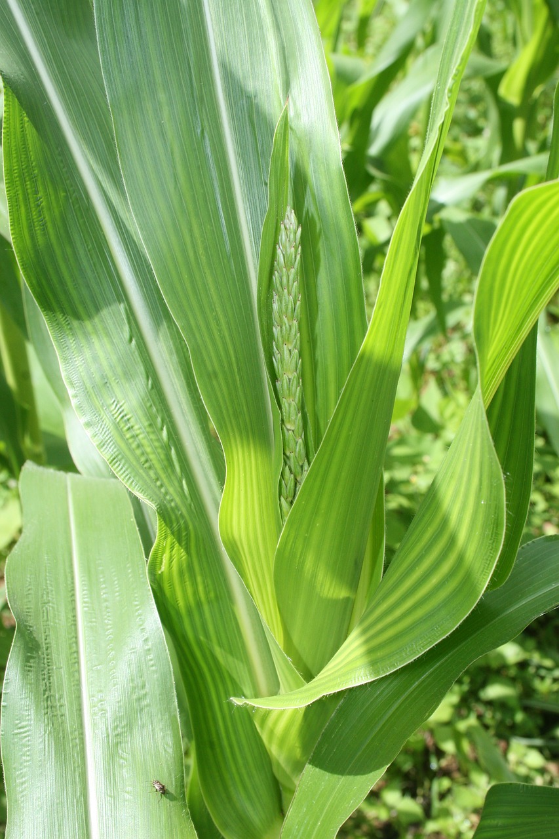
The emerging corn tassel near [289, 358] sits 49.3 cm from the camera.
